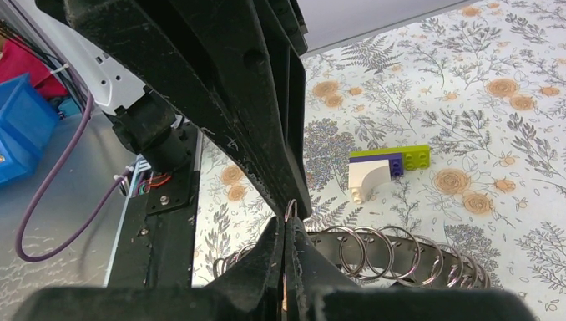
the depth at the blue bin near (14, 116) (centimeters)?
72.3 cm
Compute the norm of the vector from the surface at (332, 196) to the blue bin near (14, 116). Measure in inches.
26.2 in
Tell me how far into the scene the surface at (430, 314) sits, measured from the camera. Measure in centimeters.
3.1 cm
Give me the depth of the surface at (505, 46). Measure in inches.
22.1 in
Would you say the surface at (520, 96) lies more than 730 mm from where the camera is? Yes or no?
no
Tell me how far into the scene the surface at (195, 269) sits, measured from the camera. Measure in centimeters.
45.1 cm
